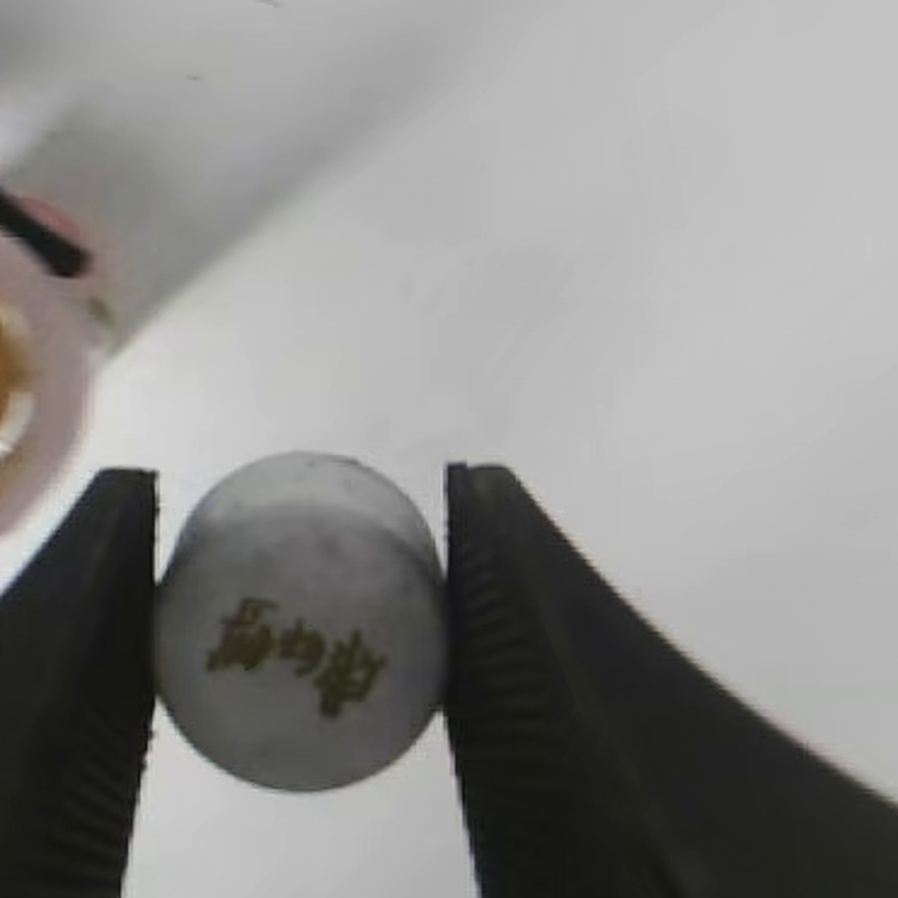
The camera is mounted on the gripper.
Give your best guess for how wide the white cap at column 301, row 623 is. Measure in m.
0.027 m
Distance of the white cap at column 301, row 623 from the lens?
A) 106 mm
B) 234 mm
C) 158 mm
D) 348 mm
A)
